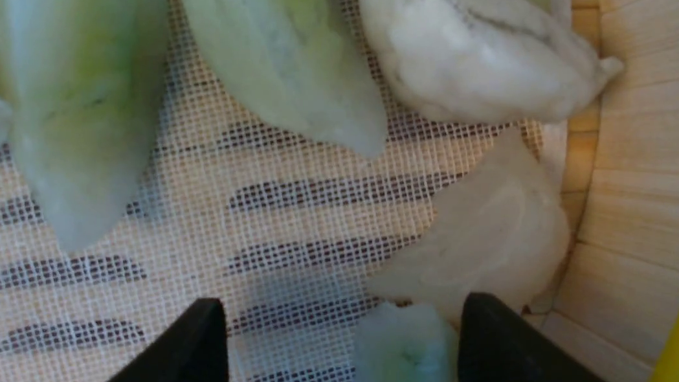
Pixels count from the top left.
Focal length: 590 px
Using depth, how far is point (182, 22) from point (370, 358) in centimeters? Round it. 9 cm
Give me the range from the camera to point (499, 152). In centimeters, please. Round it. 14 cm
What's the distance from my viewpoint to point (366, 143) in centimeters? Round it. 12 cm
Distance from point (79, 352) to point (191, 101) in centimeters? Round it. 6 cm
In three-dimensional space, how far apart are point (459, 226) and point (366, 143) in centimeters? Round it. 3 cm
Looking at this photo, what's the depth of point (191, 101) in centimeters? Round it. 13 cm
